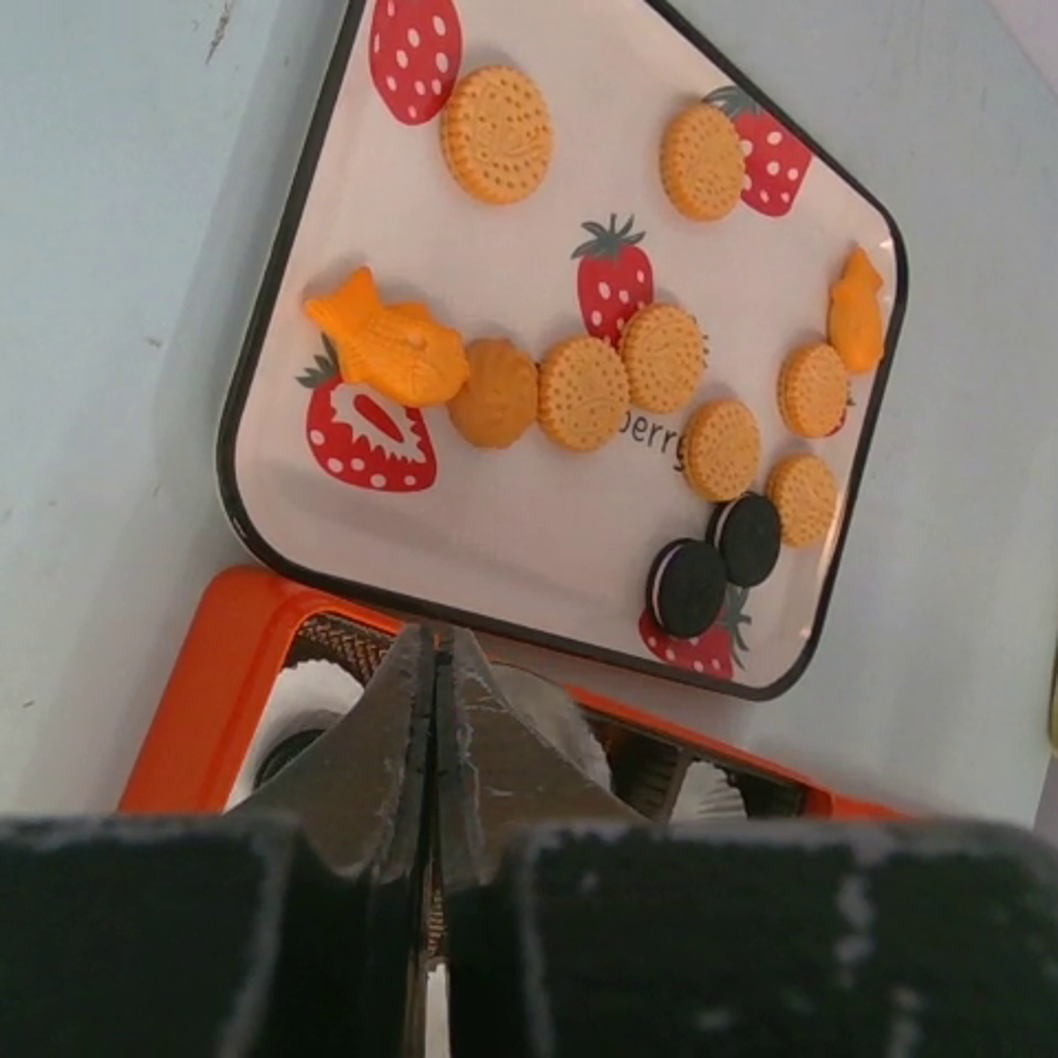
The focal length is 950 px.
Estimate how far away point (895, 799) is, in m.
0.609
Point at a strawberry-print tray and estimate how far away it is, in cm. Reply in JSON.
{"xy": [501, 541], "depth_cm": 38.5}
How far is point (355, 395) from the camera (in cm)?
33.6
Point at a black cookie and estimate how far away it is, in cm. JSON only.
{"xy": [691, 567], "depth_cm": 44.0}
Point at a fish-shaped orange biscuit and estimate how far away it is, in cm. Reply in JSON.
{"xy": [397, 351], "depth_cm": 32.5}
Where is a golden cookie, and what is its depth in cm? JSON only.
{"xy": [497, 120], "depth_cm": 34.4}
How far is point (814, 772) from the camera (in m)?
0.550
